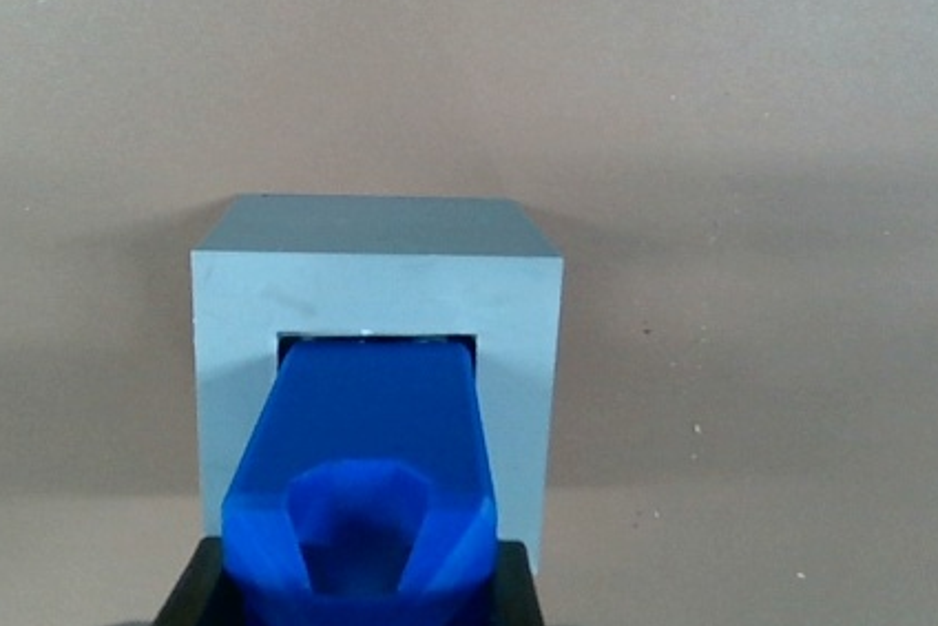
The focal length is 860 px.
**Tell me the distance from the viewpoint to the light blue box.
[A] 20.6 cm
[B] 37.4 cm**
A

